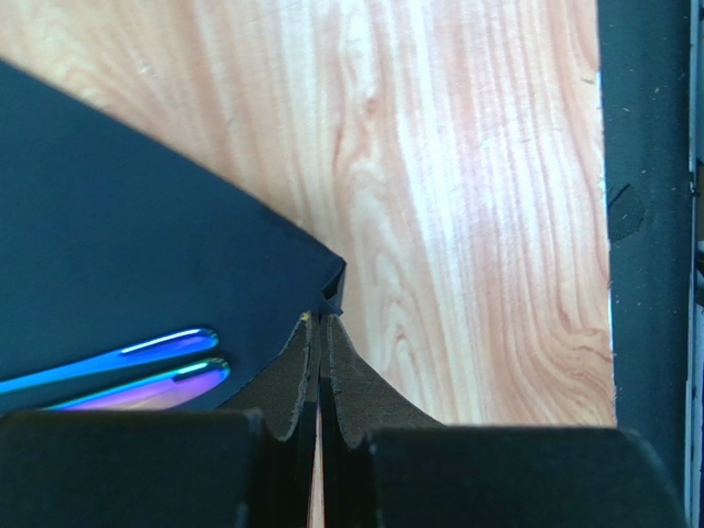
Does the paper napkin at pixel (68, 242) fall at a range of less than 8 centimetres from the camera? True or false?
false
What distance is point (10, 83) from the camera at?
15.6 centimetres
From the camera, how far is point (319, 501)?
8.3 centimetres
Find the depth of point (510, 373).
19.5 centimetres
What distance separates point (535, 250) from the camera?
17.8 centimetres
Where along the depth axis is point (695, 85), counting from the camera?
17.1 centimetres
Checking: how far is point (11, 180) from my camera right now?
16.7 centimetres
